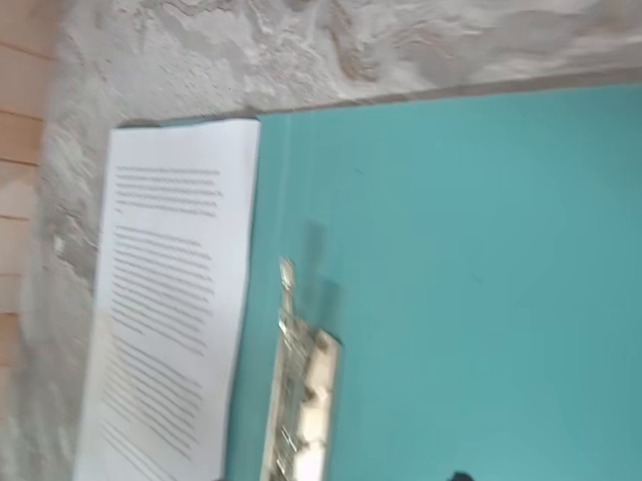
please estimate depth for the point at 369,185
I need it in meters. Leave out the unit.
0.235
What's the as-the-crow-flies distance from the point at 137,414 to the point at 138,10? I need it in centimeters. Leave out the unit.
30.7
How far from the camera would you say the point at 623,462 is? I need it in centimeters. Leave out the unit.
15.8
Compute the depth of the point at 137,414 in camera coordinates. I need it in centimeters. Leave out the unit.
38.0
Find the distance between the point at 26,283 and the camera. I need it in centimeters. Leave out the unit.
57.7
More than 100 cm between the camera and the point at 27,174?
No.
